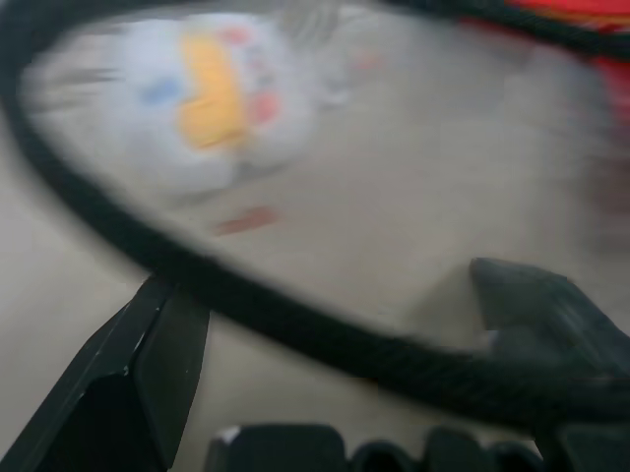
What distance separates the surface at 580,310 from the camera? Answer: Depth: 0.066 meters.
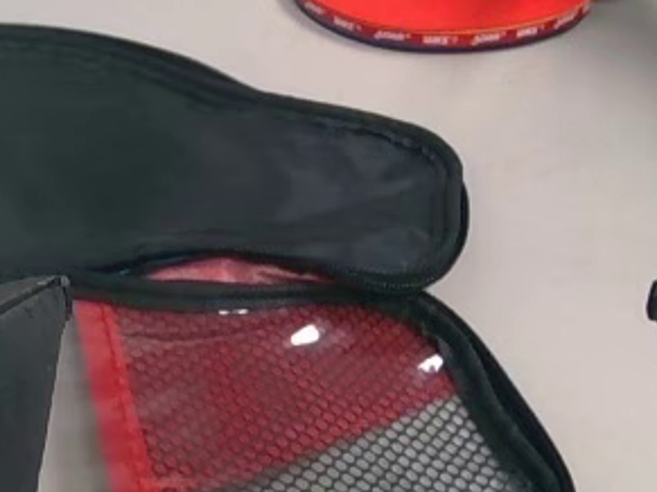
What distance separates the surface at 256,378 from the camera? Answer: Depth: 0.259 meters.
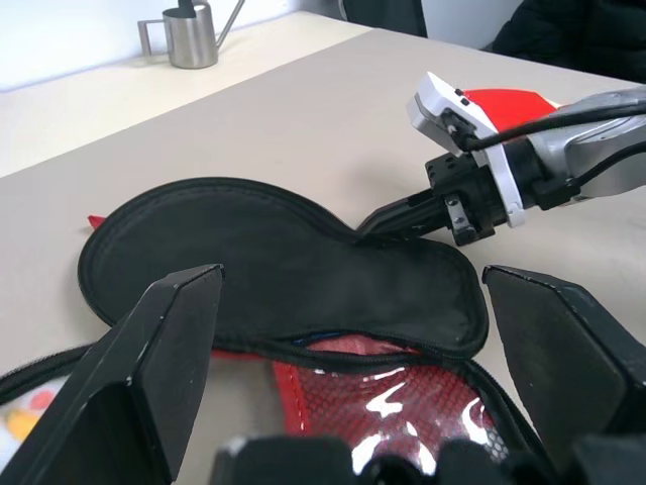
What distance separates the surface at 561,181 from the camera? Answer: Depth: 0.243 meters.
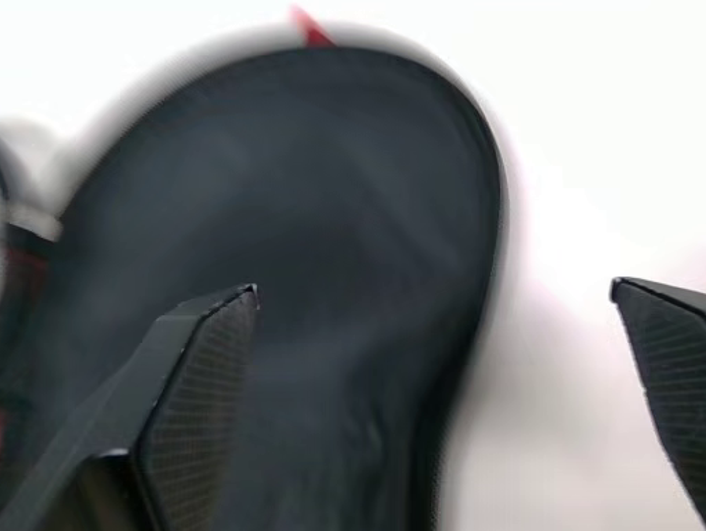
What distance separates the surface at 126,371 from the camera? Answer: Depth: 0.072 meters.
